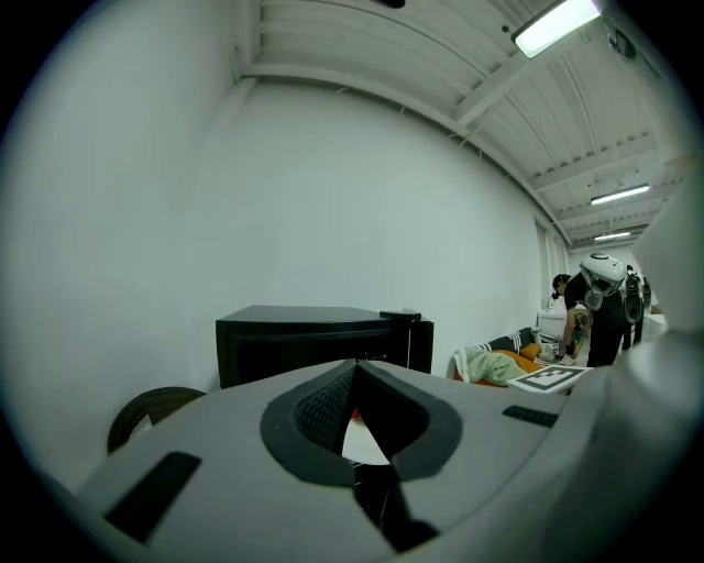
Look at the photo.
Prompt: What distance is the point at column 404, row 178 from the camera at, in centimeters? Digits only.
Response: 103.4

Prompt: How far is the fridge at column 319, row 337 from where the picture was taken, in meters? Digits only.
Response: 0.286

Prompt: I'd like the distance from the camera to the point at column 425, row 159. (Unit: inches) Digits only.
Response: 44.3

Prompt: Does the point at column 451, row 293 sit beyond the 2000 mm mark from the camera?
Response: No.

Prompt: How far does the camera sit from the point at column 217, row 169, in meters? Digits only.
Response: 0.656

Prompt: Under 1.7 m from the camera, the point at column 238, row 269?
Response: Yes.

